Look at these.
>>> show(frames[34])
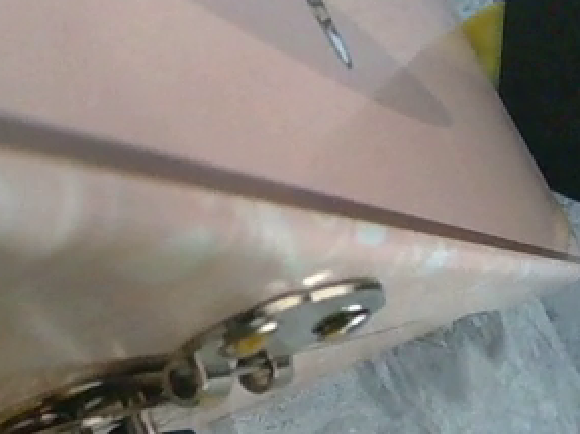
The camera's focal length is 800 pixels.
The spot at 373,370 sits 28 cm from the camera.
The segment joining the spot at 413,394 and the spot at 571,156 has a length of 15 cm.
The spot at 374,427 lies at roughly 26 cm from the camera.
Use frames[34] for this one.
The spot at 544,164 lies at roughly 18 cm from the camera.
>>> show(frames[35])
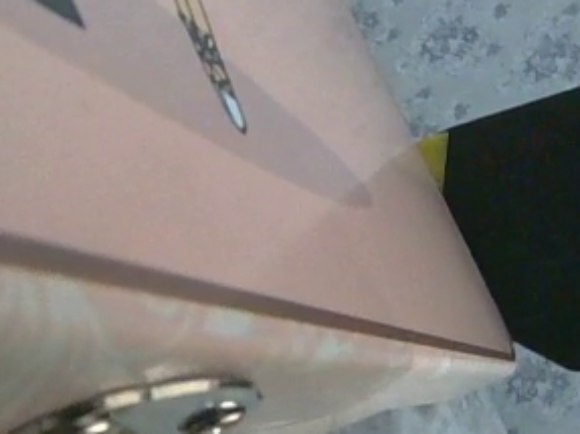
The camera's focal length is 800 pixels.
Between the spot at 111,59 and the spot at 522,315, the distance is 12 cm.
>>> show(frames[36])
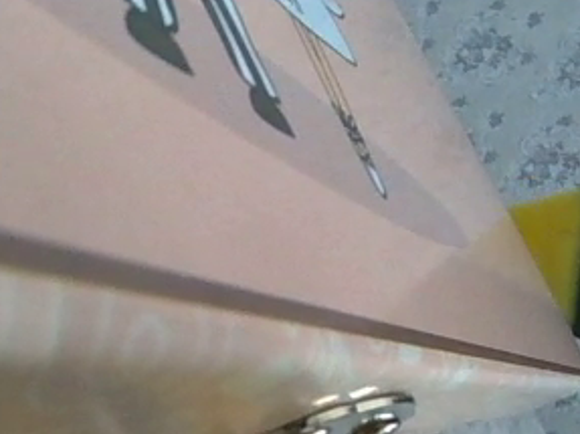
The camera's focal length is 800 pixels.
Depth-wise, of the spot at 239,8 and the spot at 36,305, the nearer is the spot at 36,305.
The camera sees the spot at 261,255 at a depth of 7 cm.
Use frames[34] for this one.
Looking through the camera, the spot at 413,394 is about 30 cm away.
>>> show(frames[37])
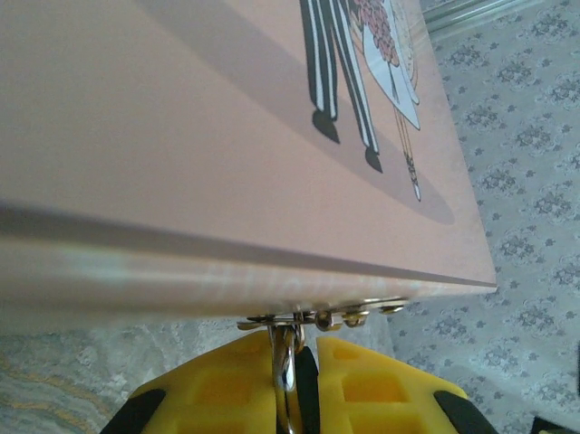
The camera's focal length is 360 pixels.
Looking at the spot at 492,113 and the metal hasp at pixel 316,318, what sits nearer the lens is the metal hasp at pixel 316,318.
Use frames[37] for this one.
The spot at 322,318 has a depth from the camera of 8 cm.
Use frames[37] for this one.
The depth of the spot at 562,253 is 56 cm.
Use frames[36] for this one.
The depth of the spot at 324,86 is 11 cm.
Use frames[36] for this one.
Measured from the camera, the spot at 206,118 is 7 cm away.
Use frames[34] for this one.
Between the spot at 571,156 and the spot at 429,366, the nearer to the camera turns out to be the spot at 571,156.
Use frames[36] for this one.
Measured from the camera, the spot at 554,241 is 20 cm away.
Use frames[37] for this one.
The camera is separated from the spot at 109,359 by 12 cm.
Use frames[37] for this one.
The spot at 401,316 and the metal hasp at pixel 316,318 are 62 cm apart.
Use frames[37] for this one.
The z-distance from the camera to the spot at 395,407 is 6 cm.
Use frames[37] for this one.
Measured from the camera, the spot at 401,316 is 64 cm away.
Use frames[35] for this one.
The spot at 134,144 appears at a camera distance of 6 cm.
